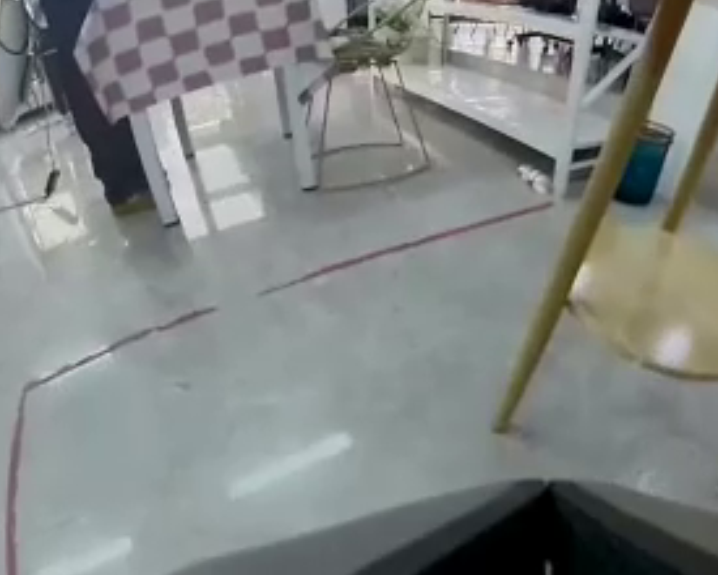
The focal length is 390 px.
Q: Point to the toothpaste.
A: no toothpaste in view
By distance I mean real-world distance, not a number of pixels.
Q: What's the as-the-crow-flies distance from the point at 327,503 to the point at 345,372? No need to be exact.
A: 0.27 metres
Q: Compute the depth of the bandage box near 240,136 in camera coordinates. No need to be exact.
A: no bandage box in view
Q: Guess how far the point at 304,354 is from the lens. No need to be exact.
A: 0.89 metres
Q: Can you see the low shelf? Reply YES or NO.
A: YES
